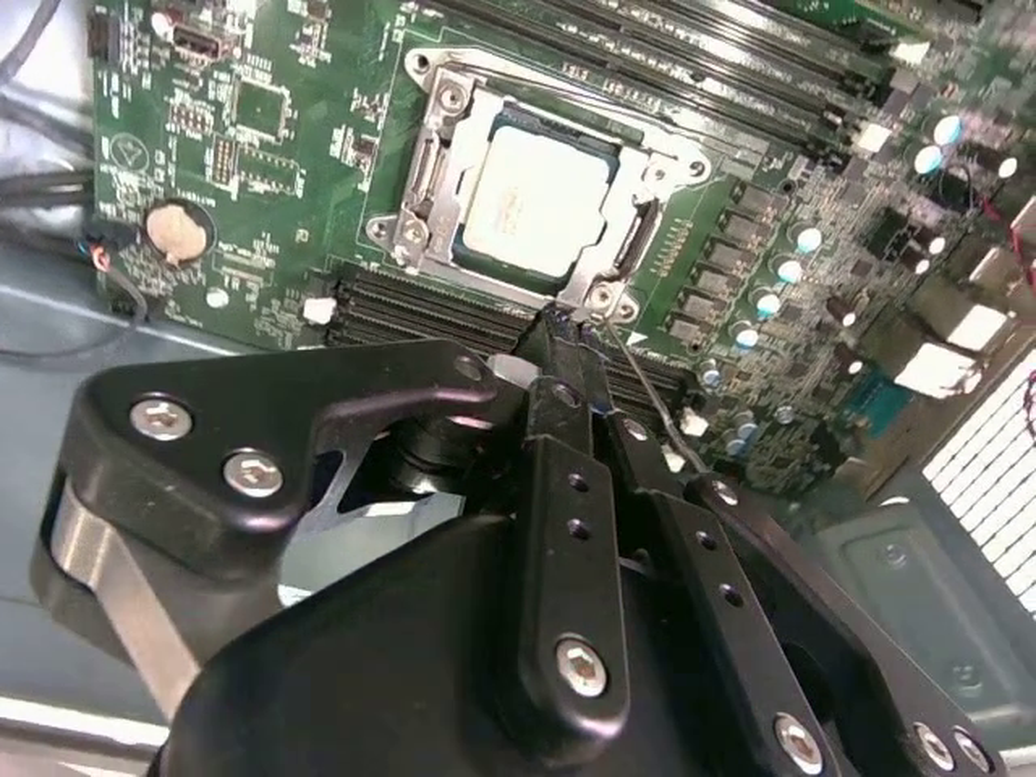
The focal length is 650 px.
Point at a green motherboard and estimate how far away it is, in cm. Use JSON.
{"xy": [829, 154], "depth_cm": 19.6}
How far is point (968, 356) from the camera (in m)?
0.216
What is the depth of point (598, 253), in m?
0.221
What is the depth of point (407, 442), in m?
0.106
